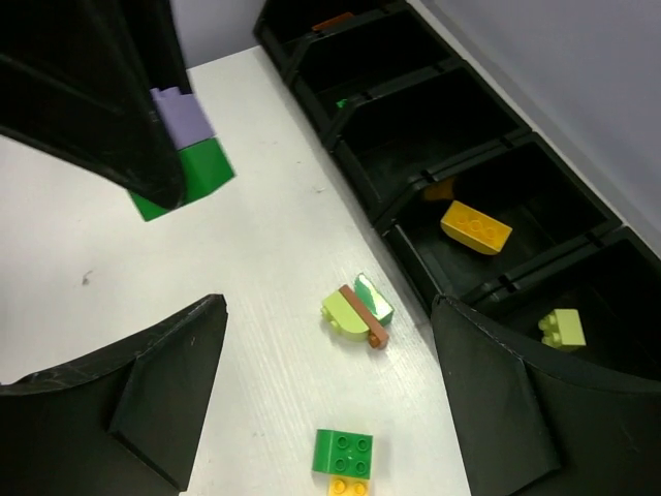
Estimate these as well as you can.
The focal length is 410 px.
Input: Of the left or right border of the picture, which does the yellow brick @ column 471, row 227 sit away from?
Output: left
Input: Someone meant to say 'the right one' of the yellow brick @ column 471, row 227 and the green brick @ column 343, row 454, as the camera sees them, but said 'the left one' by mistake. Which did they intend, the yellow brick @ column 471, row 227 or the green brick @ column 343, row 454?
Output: the yellow brick
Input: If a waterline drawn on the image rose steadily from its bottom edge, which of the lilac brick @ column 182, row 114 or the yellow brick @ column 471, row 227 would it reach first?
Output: the yellow brick
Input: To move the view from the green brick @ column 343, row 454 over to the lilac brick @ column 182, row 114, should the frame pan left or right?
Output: left
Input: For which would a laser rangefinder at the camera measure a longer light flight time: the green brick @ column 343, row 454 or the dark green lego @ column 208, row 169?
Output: the green brick
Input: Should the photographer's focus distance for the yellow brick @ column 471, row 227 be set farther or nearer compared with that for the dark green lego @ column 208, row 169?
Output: farther
